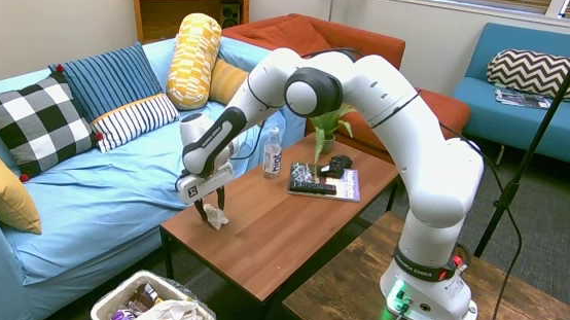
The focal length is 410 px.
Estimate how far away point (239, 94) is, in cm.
97.9
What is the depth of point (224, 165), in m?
1.28
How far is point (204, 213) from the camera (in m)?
1.31
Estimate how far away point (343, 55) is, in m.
0.87
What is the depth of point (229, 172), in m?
1.32
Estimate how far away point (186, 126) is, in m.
1.16
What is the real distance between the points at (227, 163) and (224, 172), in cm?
3.4
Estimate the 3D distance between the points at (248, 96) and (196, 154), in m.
0.22
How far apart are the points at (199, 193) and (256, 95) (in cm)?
42.9
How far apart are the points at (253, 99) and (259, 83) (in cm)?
4.1
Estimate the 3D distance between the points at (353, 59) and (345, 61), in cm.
4.1
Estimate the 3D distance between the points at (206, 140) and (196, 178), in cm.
22.9
